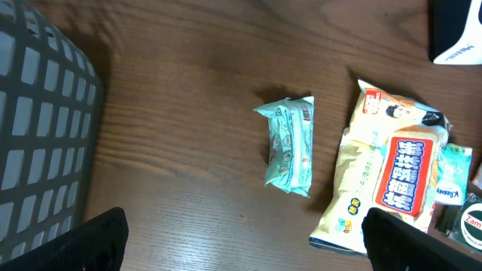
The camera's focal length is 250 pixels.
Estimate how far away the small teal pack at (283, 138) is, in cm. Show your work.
Physical span ≈ 10.6 cm
Edge pixels: (283, 99), (283, 190)
Apparent span = 190 - 99 = 91 px
Distance from the camera = focal length × physical span / apparent span = 250 × 10.6 / 91 = 29.1 cm
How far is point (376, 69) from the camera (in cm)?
33.5
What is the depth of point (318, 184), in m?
0.32
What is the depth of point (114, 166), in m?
0.31
